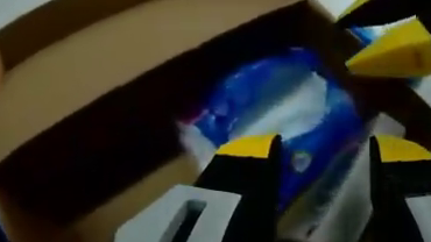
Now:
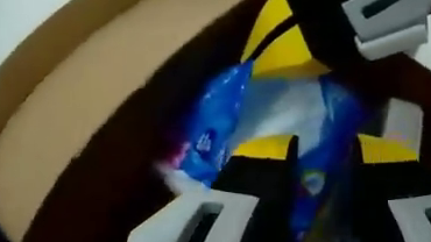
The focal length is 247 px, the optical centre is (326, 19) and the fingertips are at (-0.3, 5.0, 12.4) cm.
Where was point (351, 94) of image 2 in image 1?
[351, 101]
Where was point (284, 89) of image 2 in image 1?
[298, 84]
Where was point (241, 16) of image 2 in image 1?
[275, 21]
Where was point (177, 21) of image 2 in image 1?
[217, 14]
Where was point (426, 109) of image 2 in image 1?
[408, 129]
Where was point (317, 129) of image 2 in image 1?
[316, 122]
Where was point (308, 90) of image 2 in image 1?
[316, 90]
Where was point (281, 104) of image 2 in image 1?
[291, 96]
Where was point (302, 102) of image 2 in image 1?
[309, 98]
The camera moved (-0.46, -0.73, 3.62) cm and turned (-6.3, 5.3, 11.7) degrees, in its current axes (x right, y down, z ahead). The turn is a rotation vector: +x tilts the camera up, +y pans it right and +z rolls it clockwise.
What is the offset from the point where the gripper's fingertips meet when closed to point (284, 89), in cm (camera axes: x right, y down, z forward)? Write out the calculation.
Match in image 1: (298, 84)
Lens distortion: small
Without the rotation = (298, 84) rotated by (6.3, -5.3, -11.7) degrees = (287, 63)
Parallax in y = 63 - 89 = -26 px
Pixels from centre = 63 - 19 = 44 px
Depth = (focal length * move down - pixels from centre * move ahead) / parallax = (247 * (-0.73) - 44 * 3.62) / (-26) = (-180.31 - 159.28) / (-26) = -339.59 / (-26) = 13.1 cm
Right of the camera = (x - centre x) * depth / focal length = (284 - 326) * 13.1 / 247 = -2.2 cm
Down from the camera = (y - centre y) * depth / focal length = (89 - 19) * 13.1 / 247 = 3.7 cm
From the fingertips = (right, down, depth) - fingertips = (-2.2, 3.7, 13.1) - (-0.3, 5.0, 12.4) = (-1.9, -1.3, 0.7) cm
Between the fingers? maybe
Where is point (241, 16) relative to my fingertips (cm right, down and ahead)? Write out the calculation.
Match in image 1: (275, 21)
Lens distortion: small
Without the rotation = (275, 21) rotated by (6.3, -5.3, -11.7) degrees = (249, 7)
Parallax in y = 7 - 16 = -9 px, too small to triangulate
Estimated depth: about 14.3 cm
Right of the camera: about -5.1 cm
Down from the camera: about -0.1 cm
From the fingertips = (right, down, depth) - fingertips = (-5.1, -0.1, 14.3) - (-0.3, 5.0, 12.4) = (-4.8, -5.1, 1.9) cm
Between the fingers? no
